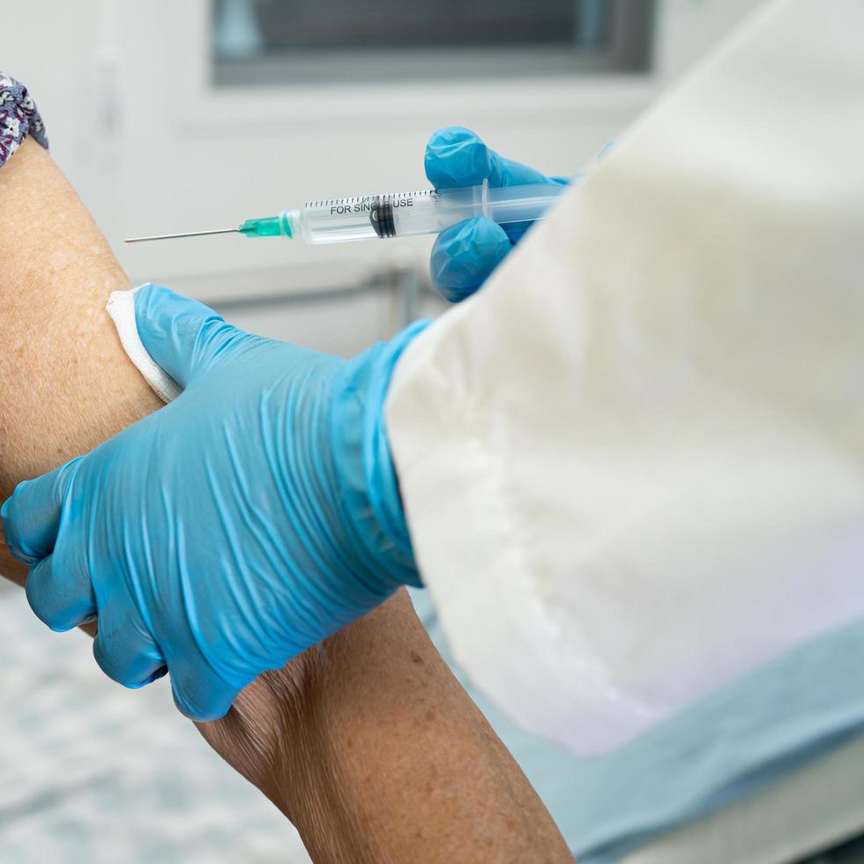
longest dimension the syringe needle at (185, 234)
4.1 cm
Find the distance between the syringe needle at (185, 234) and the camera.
55.2 cm
